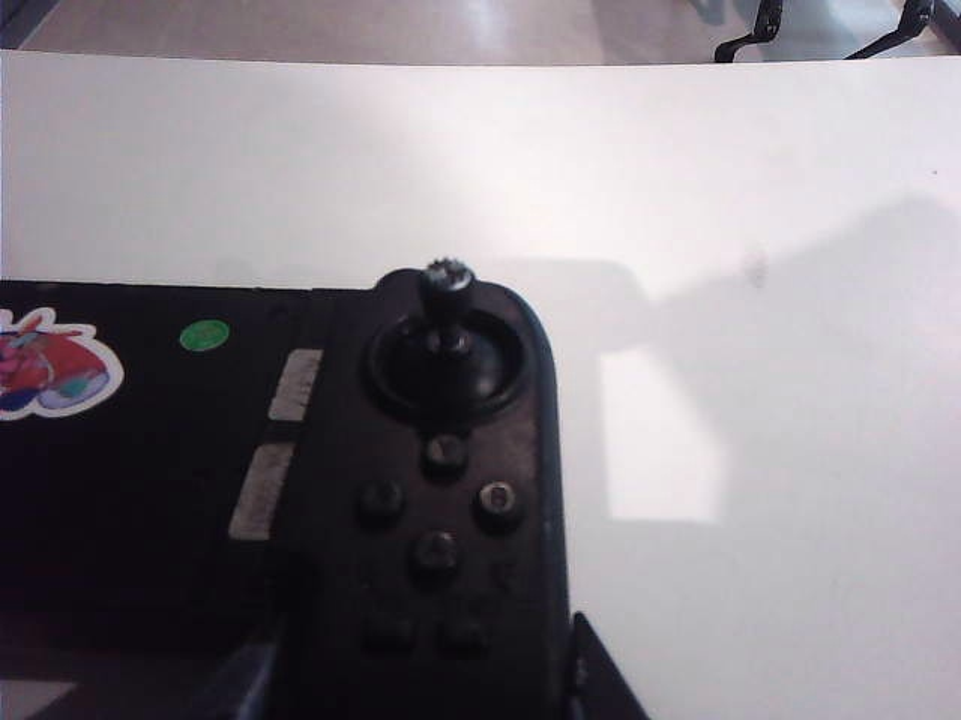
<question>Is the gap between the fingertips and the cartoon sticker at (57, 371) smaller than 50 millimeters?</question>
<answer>No.</answer>
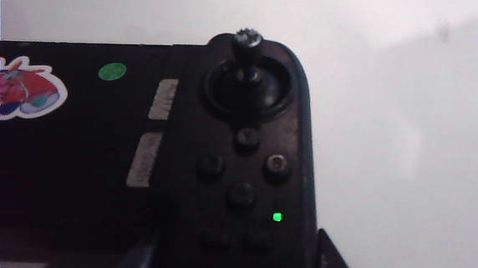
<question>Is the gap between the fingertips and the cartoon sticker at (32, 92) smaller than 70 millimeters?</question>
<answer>No.</answer>
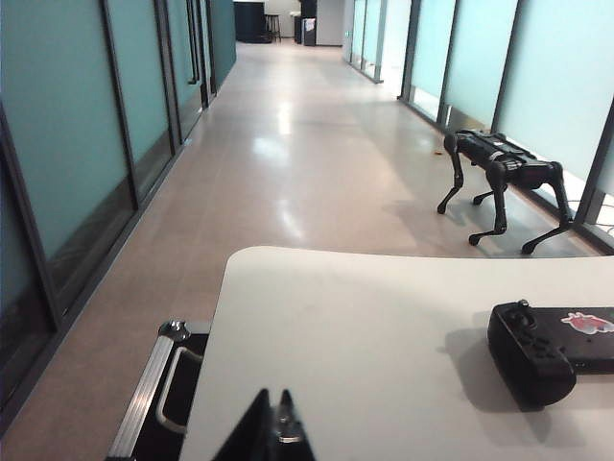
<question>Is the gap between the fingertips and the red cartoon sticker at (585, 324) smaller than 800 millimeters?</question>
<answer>Yes.</answer>
